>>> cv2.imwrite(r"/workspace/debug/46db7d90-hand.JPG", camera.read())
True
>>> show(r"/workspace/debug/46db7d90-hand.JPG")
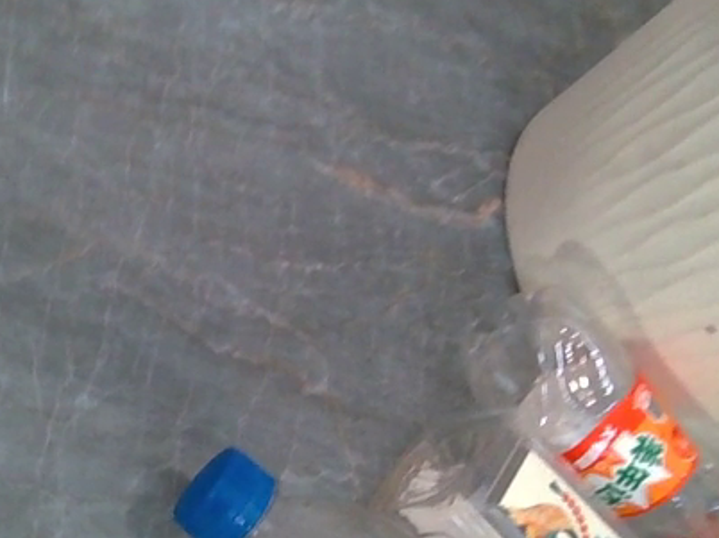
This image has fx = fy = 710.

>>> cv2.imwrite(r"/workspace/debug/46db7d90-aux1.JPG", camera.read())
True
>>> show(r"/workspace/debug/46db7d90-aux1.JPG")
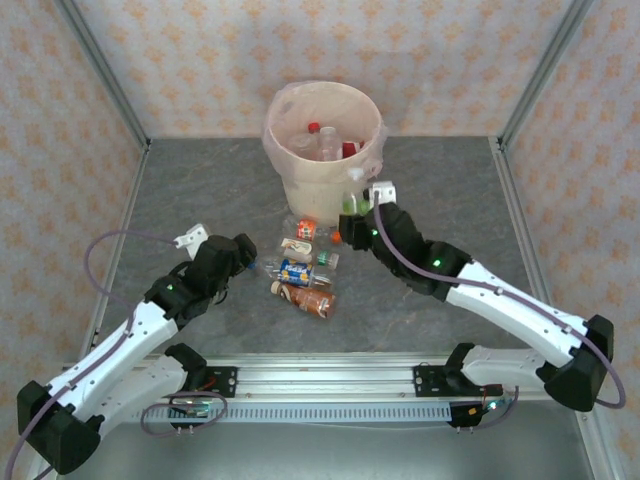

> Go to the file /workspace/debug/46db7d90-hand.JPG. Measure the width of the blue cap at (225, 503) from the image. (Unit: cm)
The blue cap at (225, 503) has a width of 3.0cm.
